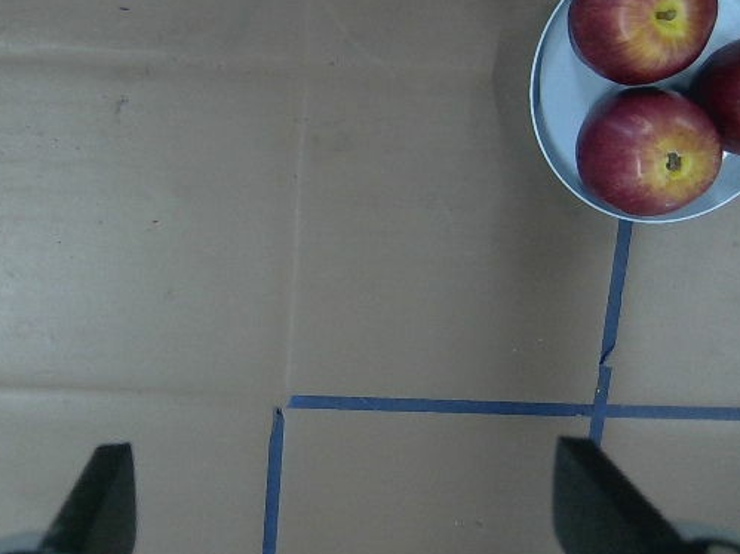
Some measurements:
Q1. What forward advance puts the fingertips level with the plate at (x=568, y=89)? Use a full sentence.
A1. The fingertips would come level with the plate at (x=568, y=89) after a forward move of 12.1 in.

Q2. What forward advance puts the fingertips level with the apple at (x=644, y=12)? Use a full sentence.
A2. The fingertips would come level with the apple at (x=644, y=12) after a forward move of 9.5 in.

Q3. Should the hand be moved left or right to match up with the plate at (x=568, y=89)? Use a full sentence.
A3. Aligning the TCP with the plate at (x=568, y=89) requires a shift to the right.

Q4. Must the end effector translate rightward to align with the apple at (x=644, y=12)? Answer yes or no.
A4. yes

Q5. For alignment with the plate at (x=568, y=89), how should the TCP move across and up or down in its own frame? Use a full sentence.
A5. In the gripper's own frame, pointing the fingers straight at the plate at (x=568, y=89) calls for a shift of 6.8 in right and 4.3 in up.

